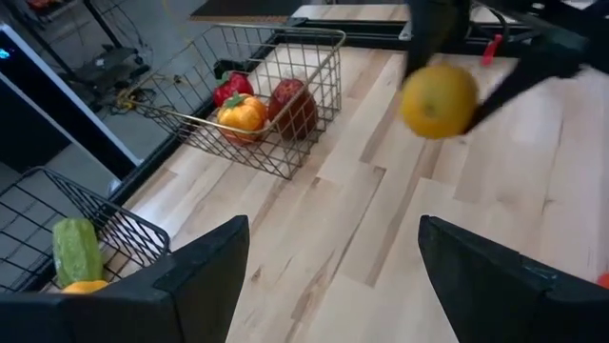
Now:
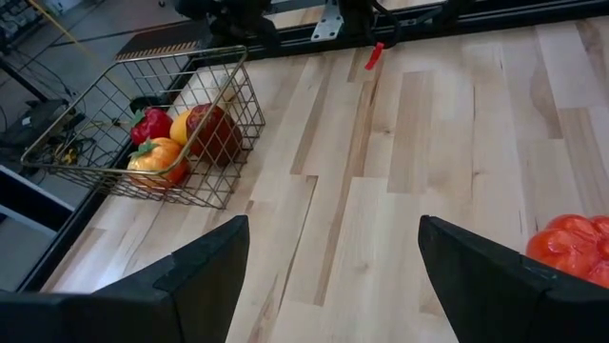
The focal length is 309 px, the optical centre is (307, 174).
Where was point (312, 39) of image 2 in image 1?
[400, 37]
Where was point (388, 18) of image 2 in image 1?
[484, 30]
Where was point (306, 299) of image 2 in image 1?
[358, 278]
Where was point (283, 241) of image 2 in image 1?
[343, 221]
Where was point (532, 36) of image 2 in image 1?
out of view
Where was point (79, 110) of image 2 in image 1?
[147, 61]
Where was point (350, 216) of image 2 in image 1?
[412, 213]
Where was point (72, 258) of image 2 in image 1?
[146, 192]
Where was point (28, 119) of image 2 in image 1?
[101, 61]
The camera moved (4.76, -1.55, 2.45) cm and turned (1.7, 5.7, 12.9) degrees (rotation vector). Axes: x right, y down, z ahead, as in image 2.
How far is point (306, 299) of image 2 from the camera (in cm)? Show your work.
Match in image 1: (358, 278)
Lens distortion: small
With the camera's turn undone = (358, 278) rotated by (-1.7, -5.7, -12.9) degrees = (350, 276)
Disparity in x = 350 − 306 = 44 px
Pixels from centre = 350 − 307 = 43 px
Depth = (focal length × move right − pixels from centre × move ahead) ÷ disparity = (309 × 4.76 − 43 × 2.45) ÷ 44 = (1470.84 − 105.35) ÷ 44 = 1365.49 ÷ 44 = 31.0 cm
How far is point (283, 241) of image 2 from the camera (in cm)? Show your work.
Match in image 1: (343, 221)
Lens distortion: small
With the camera's turn undone = (343, 221) rotated by (-1.7, -5.7, -12.9) degrees = (323, 224)
Disparity in x = 323 − 283 = 40 px
Pixels from centre = 323 − 307 = 16 px
Depth = (focal length × move right − pixels from centre × move ahead) ÷ disparity = (309 × 4.76 − 16 × 2.45) ÷ 40 = (1470.84 − 39.2) ÷ 40 = 1431.64 ÷ 40 = 35.8 cm
